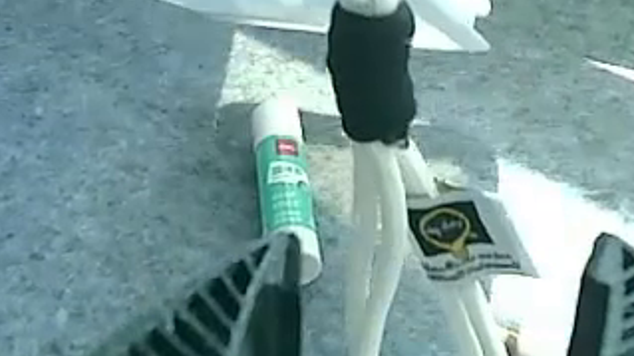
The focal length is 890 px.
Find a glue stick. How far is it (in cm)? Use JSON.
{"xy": [287, 205], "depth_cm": 32.0}
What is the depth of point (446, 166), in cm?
35.0
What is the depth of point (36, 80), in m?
0.42
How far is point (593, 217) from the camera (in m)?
0.32
